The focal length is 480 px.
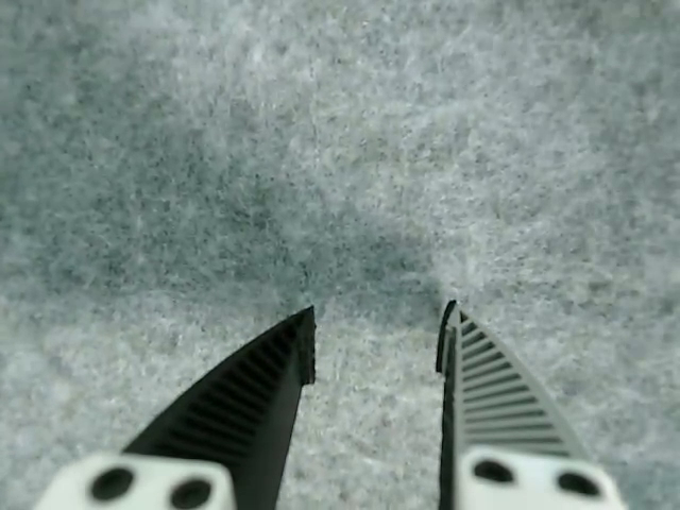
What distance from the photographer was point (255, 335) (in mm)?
130

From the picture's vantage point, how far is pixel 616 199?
0.393 ft

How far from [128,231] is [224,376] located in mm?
52

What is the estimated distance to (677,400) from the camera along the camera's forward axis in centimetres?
13.1

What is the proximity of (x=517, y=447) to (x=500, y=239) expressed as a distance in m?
0.06

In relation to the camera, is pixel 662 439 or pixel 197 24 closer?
pixel 197 24

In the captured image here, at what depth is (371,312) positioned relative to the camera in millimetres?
127

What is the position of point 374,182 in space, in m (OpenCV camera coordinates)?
(0.009, -0.018, 0.120)

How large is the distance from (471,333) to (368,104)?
2.35 inches

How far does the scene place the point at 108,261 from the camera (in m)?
0.13

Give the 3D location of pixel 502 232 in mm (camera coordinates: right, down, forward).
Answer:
(41, -6, 122)

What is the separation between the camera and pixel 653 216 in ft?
0.40

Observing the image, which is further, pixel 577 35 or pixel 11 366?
pixel 11 366

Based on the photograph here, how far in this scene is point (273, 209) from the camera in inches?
4.80

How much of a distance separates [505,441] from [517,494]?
12mm

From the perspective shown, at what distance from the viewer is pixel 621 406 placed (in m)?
0.13

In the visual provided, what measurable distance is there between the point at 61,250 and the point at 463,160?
0.346 ft

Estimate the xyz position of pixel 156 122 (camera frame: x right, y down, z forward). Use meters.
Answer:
(-0.045, -0.032, 0.118)

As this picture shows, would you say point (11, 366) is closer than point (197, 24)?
No

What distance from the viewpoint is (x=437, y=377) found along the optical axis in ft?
0.43

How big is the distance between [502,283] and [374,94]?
0.06 metres
